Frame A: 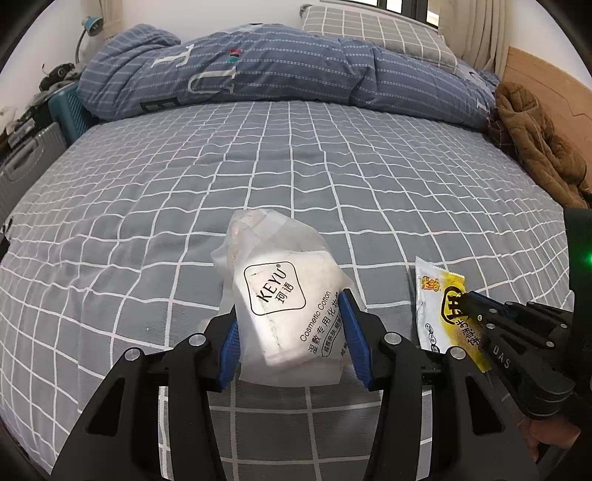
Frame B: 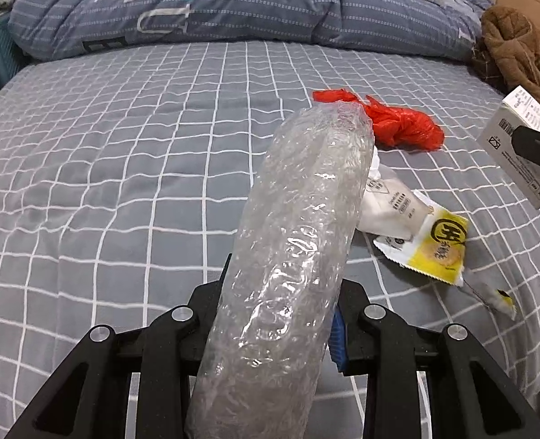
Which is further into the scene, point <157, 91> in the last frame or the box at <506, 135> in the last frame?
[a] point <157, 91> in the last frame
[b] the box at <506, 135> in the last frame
a
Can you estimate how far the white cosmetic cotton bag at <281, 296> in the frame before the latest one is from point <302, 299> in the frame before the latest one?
1.0 cm.
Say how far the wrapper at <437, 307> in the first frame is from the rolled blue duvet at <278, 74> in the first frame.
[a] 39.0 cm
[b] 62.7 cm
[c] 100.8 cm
b
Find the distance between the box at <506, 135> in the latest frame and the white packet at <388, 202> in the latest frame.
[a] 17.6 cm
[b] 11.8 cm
b
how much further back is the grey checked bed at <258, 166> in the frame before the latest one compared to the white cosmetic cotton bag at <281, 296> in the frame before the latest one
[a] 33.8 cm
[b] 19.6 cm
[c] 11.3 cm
b
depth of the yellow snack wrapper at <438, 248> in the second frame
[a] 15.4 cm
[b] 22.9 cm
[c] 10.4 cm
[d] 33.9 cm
b
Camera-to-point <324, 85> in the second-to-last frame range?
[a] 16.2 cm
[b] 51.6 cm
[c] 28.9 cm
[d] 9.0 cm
b
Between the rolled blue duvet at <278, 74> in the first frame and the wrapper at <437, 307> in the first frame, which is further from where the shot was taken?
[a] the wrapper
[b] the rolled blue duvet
b
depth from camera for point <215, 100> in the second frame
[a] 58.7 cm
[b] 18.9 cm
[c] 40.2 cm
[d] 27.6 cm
c
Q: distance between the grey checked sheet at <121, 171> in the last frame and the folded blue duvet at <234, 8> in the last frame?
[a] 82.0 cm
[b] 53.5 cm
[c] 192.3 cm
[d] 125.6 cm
b
